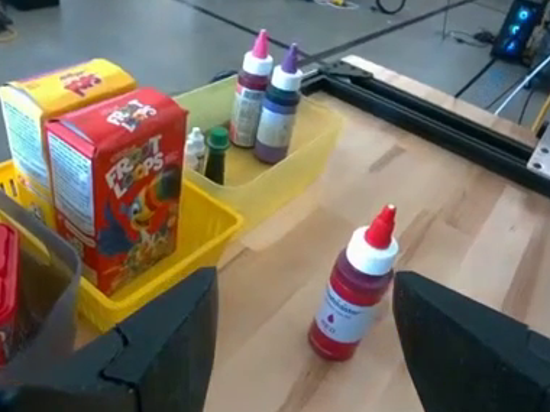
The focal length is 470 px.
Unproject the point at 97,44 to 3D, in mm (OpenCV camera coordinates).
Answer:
(-1017, -928, 2651)

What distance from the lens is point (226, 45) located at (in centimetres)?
297.1

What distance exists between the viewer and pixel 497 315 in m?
0.081

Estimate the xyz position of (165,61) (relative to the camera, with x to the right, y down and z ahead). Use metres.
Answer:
(-0.621, -0.820, 2.638)

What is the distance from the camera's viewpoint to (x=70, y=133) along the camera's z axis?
0.805 feet

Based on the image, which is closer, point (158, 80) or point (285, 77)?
point (285, 77)

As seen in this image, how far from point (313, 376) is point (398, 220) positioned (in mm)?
202

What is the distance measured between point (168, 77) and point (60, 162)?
2.384 meters

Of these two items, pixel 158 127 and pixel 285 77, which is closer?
pixel 158 127

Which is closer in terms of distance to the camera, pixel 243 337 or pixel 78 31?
pixel 243 337

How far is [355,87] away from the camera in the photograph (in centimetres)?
63.8

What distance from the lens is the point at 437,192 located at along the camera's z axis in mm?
505

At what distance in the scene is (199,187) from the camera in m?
0.335

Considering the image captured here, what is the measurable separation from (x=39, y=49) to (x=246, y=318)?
8.590ft

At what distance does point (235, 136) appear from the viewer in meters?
0.486

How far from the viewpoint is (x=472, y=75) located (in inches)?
133.03

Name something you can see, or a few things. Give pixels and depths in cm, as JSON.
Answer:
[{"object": "yellow tray", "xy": [177, 237], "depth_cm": 35.3}, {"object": "small red-bodied bottle", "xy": [352, 286], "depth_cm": 27.1}]

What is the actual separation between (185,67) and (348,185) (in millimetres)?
2360
